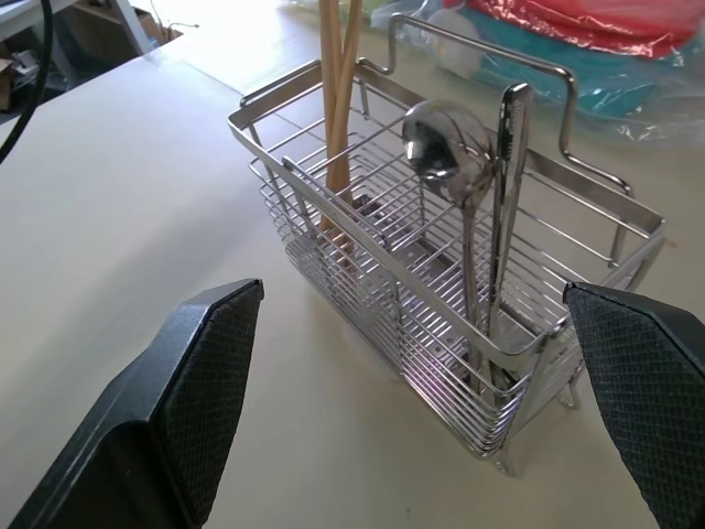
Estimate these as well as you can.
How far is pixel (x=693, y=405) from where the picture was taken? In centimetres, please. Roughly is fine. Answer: ~6 cm.
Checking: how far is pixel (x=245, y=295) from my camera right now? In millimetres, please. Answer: ~91 mm.
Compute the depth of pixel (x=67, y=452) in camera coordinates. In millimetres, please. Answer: ~55 mm.
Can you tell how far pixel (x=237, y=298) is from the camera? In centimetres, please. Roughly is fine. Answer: ~9 cm.
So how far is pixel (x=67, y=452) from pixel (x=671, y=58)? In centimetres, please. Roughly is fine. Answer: ~51 cm.
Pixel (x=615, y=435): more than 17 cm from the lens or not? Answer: No.
